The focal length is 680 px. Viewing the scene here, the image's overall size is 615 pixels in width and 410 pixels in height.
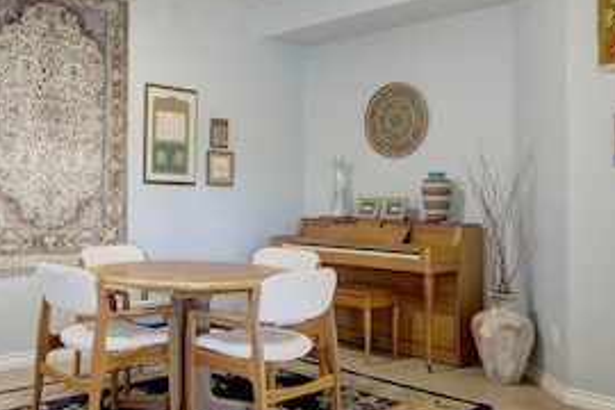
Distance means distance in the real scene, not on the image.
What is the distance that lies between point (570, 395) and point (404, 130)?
223 cm

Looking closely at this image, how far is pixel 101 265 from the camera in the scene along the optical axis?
3570 mm

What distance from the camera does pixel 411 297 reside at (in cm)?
494

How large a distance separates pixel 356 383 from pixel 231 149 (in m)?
2.17

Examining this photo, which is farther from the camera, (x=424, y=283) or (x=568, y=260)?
(x=424, y=283)

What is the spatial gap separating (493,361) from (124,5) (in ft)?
10.9

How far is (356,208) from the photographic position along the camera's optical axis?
5546 millimetres

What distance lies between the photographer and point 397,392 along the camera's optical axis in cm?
401

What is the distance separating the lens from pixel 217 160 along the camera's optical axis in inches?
209

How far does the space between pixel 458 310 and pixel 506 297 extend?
37 centimetres

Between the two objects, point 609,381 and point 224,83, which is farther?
point 224,83

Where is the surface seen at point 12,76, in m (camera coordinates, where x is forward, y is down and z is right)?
(3.97, -0.81, -1.85)

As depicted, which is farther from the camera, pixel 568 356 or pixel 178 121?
pixel 178 121

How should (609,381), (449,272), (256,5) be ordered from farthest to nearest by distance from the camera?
(256,5) > (449,272) > (609,381)

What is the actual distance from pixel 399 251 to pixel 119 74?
2261 millimetres

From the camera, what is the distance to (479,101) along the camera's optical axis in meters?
5.08

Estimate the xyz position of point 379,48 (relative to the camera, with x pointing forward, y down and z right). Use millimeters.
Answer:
(5580, -1237, 520)

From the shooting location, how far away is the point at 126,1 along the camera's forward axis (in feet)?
15.2

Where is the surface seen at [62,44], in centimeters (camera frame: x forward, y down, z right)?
(422, -106, -161)

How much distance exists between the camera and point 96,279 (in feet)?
8.96

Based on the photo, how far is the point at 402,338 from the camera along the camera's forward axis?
16.4ft

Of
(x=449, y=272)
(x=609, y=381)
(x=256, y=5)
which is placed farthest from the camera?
(x=256, y=5)

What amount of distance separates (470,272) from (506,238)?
329 mm
